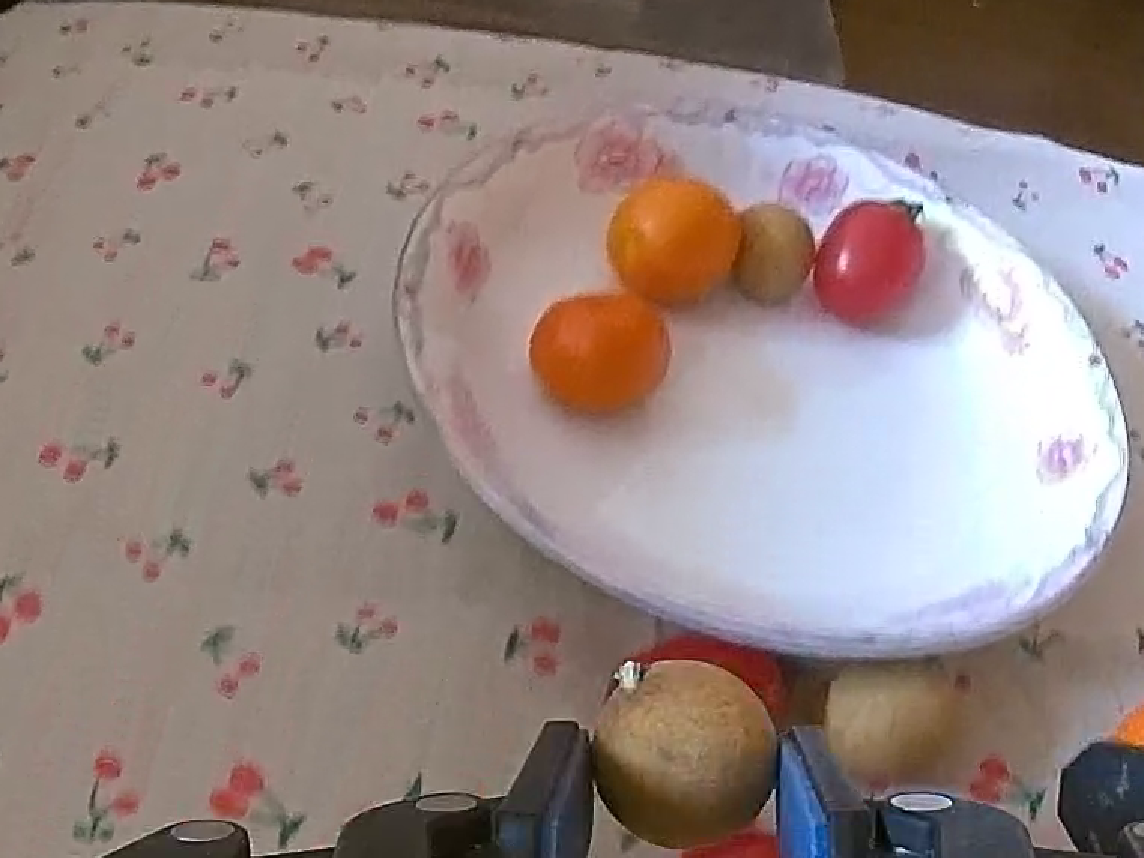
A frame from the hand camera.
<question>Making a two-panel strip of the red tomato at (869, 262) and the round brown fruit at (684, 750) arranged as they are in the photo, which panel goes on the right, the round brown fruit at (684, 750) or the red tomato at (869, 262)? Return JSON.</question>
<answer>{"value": "the red tomato"}</answer>
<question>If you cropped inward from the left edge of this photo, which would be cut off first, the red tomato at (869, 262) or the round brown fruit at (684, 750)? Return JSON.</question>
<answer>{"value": "the round brown fruit"}</answer>
